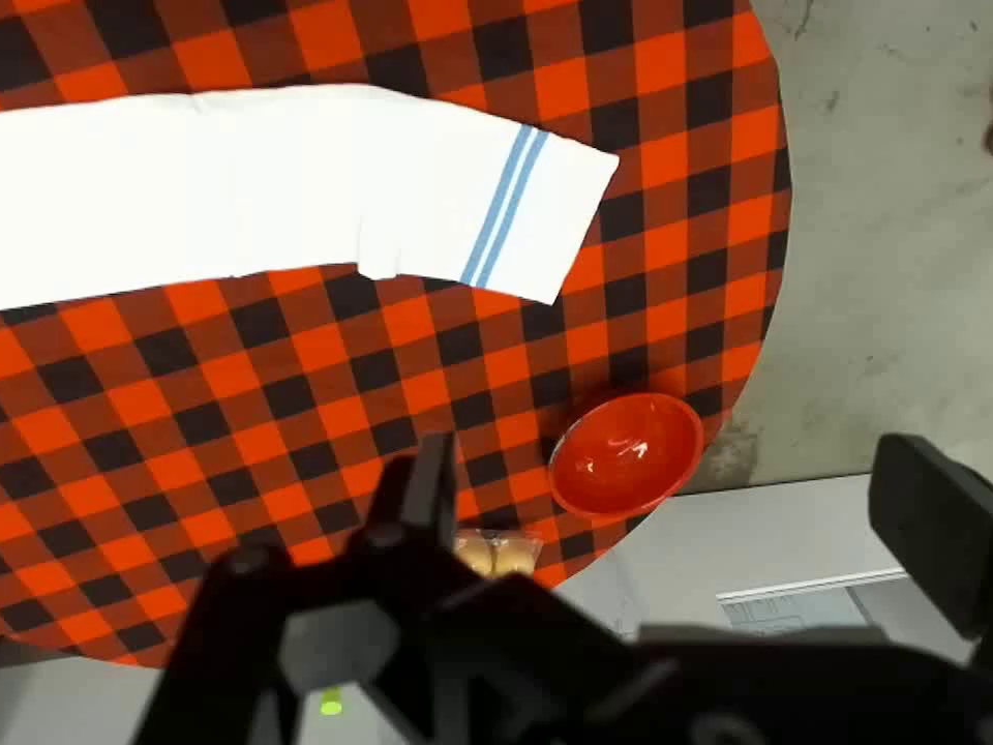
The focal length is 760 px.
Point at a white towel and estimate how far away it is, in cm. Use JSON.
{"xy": [59, 203], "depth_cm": 53.9}
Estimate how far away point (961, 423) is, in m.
2.20
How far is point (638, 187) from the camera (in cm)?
64.8
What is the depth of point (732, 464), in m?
2.04
